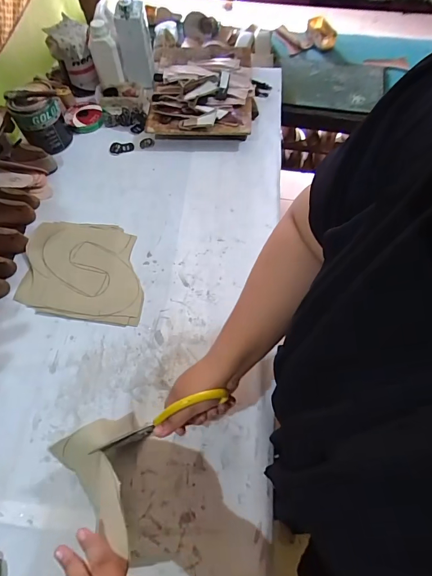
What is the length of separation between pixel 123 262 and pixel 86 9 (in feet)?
3.495

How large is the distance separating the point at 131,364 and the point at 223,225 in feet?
1.164

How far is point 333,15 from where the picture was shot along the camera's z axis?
1.231m

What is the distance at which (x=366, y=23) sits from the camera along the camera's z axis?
1261 millimetres

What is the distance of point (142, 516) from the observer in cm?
56.0

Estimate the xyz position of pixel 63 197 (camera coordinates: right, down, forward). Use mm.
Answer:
(-357, -213, 837)

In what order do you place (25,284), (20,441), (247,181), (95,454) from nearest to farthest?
(95,454) → (20,441) → (25,284) → (247,181)

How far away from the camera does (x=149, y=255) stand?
0.767 meters

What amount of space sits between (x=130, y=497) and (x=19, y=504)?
0.566 feet

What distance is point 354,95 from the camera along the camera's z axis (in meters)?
1.205

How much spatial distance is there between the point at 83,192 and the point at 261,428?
2.171ft

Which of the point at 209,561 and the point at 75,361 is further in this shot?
the point at 75,361

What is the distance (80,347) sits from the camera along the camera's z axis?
0.680 m

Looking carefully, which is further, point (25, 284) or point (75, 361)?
point (25, 284)

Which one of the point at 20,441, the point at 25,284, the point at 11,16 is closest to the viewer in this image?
the point at 20,441

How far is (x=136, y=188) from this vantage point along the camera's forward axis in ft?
2.843

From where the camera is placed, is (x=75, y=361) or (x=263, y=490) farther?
(x=75, y=361)

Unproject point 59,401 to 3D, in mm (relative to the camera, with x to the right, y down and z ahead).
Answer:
(-275, 199, 635)

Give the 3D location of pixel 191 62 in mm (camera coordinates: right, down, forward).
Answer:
(-66, -605, 957)

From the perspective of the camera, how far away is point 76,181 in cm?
87.3

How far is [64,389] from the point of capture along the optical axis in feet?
2.112

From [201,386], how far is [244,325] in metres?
0.099

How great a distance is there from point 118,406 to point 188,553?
0.243 m
